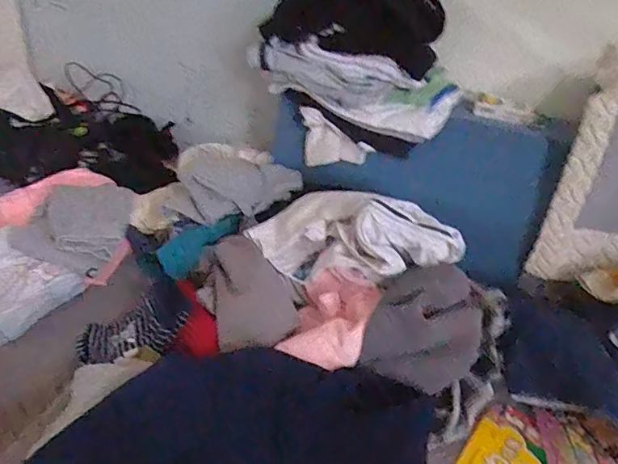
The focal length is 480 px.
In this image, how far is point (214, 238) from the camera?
899mm

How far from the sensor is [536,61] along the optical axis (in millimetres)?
933

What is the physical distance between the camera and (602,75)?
83.8 centimetres

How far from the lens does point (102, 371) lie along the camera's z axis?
2.080 feet

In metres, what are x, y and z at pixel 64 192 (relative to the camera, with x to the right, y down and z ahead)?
(-0.510, -0.082, 0.996)

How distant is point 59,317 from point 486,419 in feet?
2.34

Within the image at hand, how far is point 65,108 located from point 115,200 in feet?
1.68

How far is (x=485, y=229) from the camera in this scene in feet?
3.01

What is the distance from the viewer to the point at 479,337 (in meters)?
0.68

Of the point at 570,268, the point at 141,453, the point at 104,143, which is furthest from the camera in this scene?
the point at 104,143

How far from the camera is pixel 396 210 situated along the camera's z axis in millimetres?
774

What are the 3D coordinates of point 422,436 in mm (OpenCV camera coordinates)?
(140, 252, 590)

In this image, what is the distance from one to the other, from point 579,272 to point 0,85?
5.202ft

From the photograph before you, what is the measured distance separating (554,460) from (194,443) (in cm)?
48.9

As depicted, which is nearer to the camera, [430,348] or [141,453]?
[141,453]

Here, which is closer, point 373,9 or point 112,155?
point 373,9

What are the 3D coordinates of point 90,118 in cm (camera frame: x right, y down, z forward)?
(-62.0, -32.2, 135.5)

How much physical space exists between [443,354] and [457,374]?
0.03 metres

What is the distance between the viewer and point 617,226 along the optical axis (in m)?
0.81

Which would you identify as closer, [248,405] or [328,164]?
[248,405]

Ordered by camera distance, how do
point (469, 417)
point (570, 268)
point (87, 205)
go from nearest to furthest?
point (469, 417), point (570, 268), point (87, 205)

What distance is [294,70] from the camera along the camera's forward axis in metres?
0.90

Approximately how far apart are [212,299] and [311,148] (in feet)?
1.31
